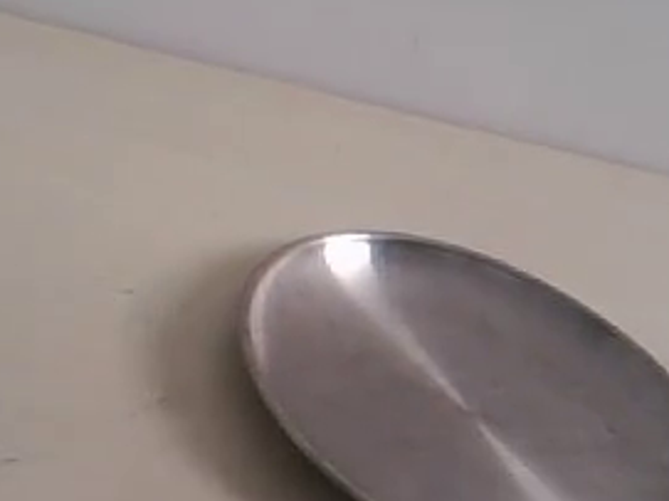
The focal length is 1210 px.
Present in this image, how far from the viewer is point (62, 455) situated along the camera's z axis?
38.6 cm

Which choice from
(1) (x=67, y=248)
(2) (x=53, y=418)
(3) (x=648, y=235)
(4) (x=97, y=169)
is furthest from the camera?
(3) (x=648, y=235)

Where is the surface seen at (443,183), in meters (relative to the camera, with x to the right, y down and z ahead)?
(0.058, -0.036, 0.660)

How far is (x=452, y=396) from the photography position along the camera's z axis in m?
0.49

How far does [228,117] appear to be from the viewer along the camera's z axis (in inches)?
25.11

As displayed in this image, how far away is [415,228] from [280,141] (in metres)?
0.09

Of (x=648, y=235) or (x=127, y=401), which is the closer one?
(x=127, y=401)

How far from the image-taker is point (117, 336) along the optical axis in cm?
44.8

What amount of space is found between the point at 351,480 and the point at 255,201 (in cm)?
19.9

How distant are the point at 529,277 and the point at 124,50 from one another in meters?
0.26

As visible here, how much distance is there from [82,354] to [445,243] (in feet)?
0.75

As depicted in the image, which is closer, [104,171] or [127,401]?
[127,401]

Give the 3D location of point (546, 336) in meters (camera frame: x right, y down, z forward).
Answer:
(0.092, 0.038, 0.540)

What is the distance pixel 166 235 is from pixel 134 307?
0.192 feet

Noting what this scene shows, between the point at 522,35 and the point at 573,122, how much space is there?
0.233 feet

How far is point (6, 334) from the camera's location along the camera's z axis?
1.397ft

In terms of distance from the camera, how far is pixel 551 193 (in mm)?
698

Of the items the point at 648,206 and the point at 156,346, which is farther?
the point at 648,206

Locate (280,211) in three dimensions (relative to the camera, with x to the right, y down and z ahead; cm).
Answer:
(-2.6, -1.9, 57.1)

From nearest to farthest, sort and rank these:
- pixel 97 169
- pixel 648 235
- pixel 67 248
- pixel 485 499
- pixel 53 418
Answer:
pixel 53 418 → pixel 485 499 → pixel 67 248 → pixel 97 169 → pixel 648 235

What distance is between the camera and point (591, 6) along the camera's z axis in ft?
2.34

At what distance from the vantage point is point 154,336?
45.6 centimetres

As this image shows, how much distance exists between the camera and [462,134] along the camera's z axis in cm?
72.5
